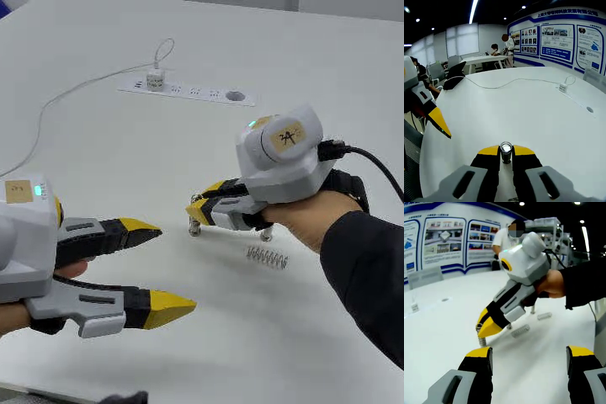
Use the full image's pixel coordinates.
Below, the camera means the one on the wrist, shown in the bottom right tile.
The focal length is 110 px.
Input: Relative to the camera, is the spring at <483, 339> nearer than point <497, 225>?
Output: yep
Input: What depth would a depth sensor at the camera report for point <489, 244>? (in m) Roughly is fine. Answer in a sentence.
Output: Measured from the camera, point <489, 244> is 2.4 metres away.
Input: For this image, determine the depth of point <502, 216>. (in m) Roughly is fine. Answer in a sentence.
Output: In this image, the depth of point <502, 216> is roughly 2.2 metres.
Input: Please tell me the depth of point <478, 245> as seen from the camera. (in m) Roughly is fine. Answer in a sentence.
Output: The z-distance from the camera to point <478, 245> is 2.2 metres.
